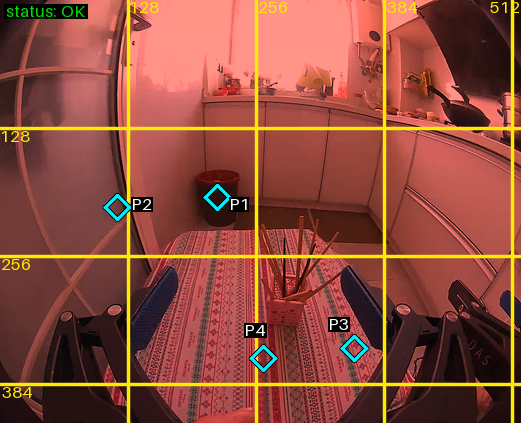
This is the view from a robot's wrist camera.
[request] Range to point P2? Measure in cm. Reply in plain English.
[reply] That's 40.3 cm.
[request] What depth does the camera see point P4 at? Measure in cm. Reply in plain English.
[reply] Looks like 32.8 cm.
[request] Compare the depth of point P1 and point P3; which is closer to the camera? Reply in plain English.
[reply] Point P3 is the nearer one.
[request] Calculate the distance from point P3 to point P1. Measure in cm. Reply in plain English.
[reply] That's roughly 99.7 cm.
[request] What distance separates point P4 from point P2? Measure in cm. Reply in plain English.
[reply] I get 47.8 cm.
